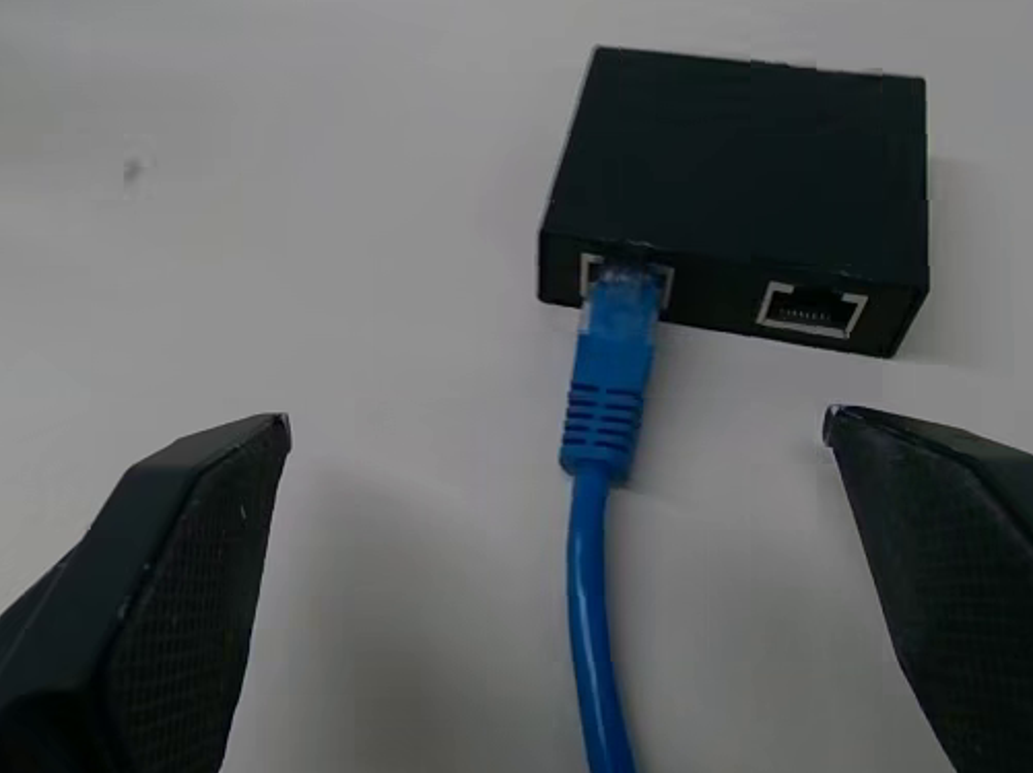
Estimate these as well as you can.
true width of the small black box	5.7 cm.
